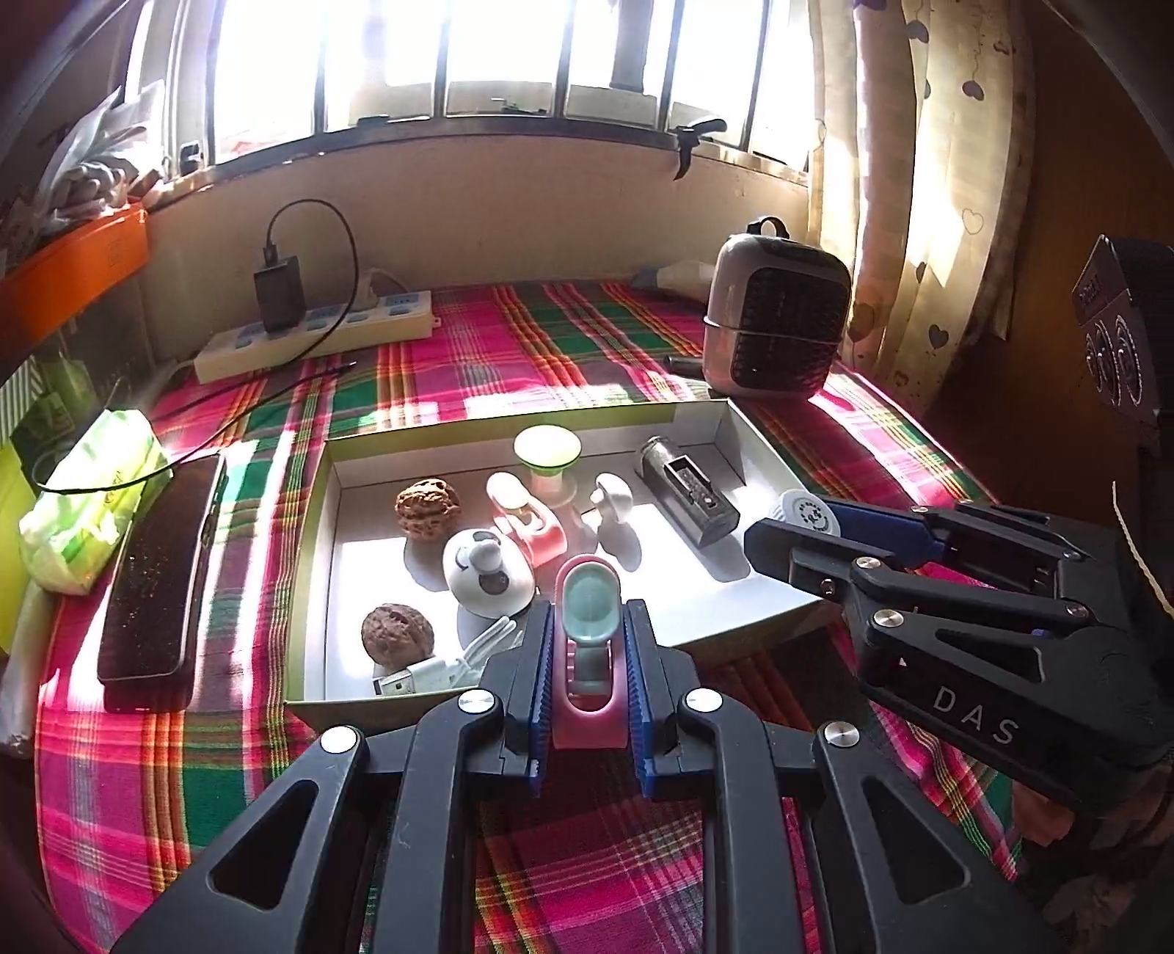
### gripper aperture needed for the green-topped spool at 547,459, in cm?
2.9 cm

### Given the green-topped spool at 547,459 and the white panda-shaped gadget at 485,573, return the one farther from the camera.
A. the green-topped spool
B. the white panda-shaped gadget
A. the green-topped spool

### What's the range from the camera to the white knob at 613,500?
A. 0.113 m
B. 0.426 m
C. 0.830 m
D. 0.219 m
D. 0.219 m

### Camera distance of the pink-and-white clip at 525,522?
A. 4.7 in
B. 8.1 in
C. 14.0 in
B. 8.1 in

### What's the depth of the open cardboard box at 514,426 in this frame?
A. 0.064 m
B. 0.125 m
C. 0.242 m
C. 0.242 m

